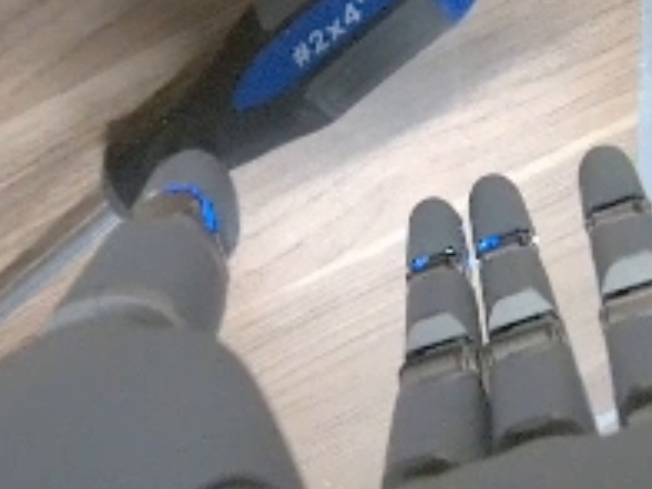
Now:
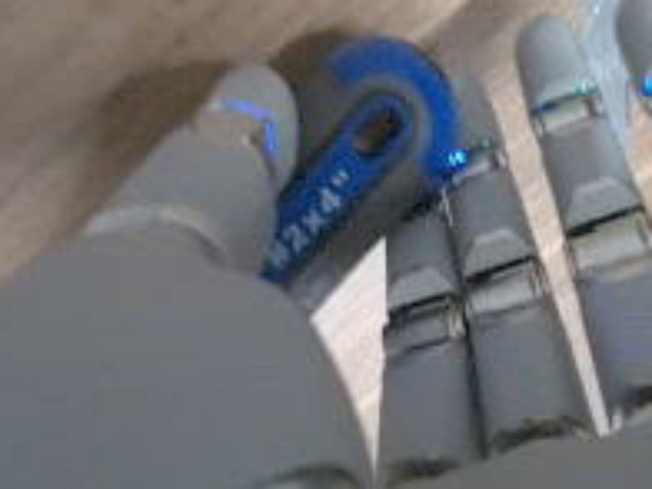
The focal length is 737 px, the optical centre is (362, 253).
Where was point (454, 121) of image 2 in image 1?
out of view
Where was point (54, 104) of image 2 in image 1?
out of view
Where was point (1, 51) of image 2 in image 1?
out of view
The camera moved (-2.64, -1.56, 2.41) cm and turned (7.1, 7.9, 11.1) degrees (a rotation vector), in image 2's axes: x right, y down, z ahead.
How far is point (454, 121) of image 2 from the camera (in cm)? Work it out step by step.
Same point in image 1: out of view, so can't triangulate
Depth by eye ≈ 15.0 cm
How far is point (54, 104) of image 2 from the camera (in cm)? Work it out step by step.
Same point in image 1: out of view, so can't triangulate
Depth by eye ≈ 13.8 cm
